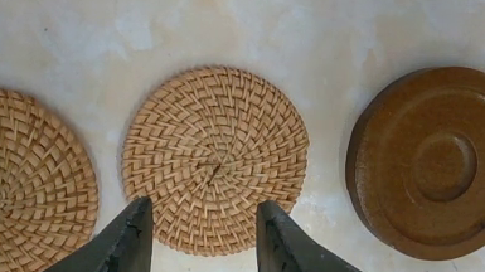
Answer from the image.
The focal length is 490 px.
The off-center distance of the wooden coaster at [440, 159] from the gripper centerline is 13.2 cm to the right.
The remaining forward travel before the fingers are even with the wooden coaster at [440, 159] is 9.3 cm.
